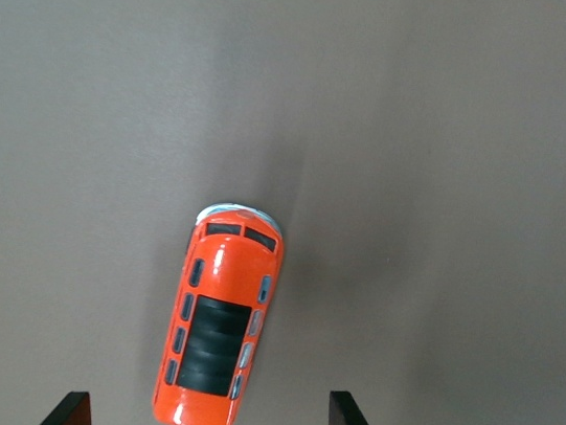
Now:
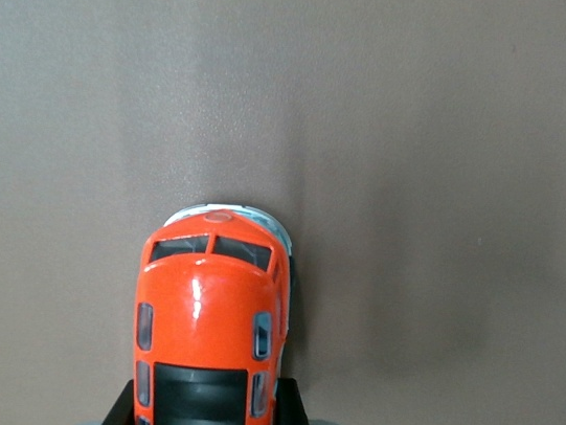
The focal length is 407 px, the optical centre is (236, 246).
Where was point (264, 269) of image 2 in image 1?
[272, 251]
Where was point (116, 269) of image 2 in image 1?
[154, 232]
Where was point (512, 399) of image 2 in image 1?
[386, 358]
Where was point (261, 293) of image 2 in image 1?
[268, 265]
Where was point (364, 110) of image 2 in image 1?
[340, 167]
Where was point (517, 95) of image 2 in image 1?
[426, 180]
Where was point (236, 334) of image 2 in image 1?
[250, 286]
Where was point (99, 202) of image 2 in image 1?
[154, 184]
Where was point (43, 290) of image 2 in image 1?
[95, 236]
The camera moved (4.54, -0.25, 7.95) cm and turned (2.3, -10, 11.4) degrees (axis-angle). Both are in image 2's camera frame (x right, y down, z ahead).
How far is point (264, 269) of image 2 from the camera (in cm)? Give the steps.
Match in image 1: (272, 251)
Lens distortion: small
Without the rotation = (272, 251) rotated by (-2.3, 10, -11.4) degrees = (347, 253)
Parallax in x = 347 - 264 = 83 px
Pixels from centre = 347 - 236 = 111 px
Depth = (focal length · move right - pixels from centre · move ahead) / parallax = (407 · 4.54 - 111 · 7.95) / 83 = (1847.78 - 882.45) / 83 = 965.33 / 83 = 11.6 cm
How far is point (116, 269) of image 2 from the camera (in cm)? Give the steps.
Match in image 1: (154, 232)
Lens distortion: small
Without the rotation = (154, 232) rotated by (-2.3, 10, -11.4) degrees = (226, 258)
Parallax in x = 226 - 116 = 110 px
Pixels from centre = 226 - 236 = -10 px
Depth = (focal length · move right - pixels from centre · move ahead) / parallax = (407 · 4.54 - (-10) · 7.95) / 110 = (1847.78 - (-79.5)) / 110 = 1927.28 / 110 = 17.5 cm
